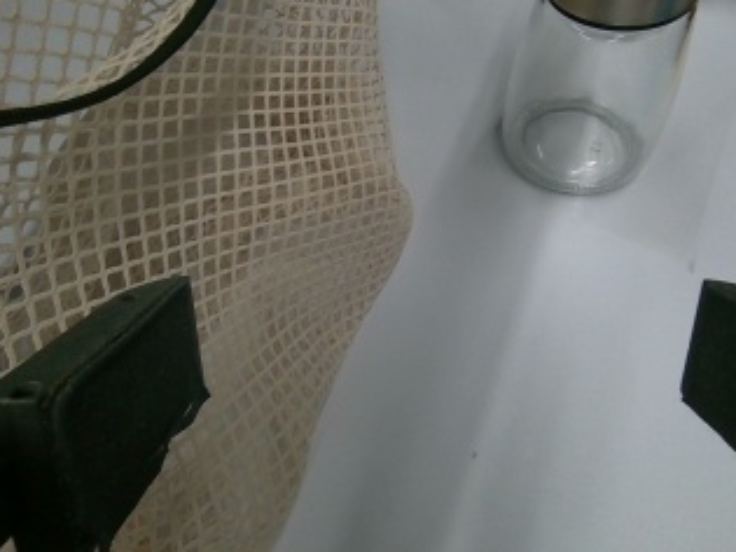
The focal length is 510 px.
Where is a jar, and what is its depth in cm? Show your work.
Position in the image: (589, 97)
Edges: (515, 64), (669, 102)
Size in the image = sqrt((669 - 515)^2 + (102 - 64)^2) = 159 px
Actual size ≈ 6.2 cm
Depth = focal length * actual size / size in the image = 510 * 6.2 / 159 = 19.9 cm
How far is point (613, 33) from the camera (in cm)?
16.3
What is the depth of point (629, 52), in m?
0.168
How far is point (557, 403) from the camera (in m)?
0.184
